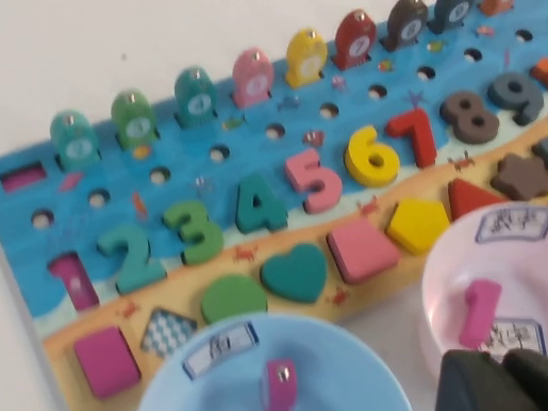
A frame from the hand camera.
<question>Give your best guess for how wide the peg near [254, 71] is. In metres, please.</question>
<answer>0.025 metres</answer>
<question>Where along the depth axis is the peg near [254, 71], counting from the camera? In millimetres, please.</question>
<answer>391 millimetres</answer>
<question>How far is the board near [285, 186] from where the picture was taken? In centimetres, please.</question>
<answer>37.8 centimetres</answer>
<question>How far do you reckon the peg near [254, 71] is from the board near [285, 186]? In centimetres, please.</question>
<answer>7.4 centimetres</answer>
